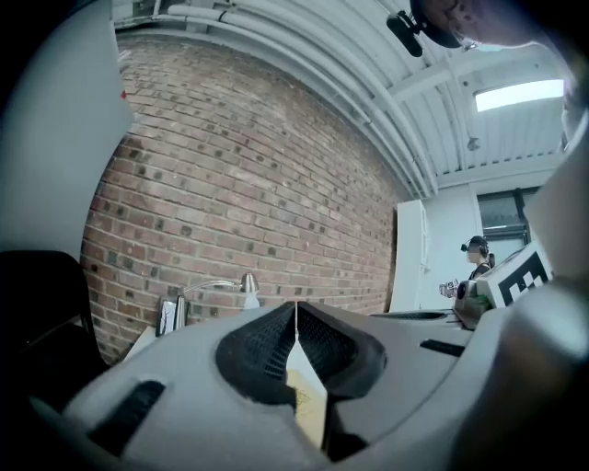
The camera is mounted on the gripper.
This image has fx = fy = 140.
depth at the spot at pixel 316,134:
32.2 in
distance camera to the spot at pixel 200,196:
18.4 in
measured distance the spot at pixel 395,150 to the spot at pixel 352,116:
25.5 in
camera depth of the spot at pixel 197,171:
18.1 in
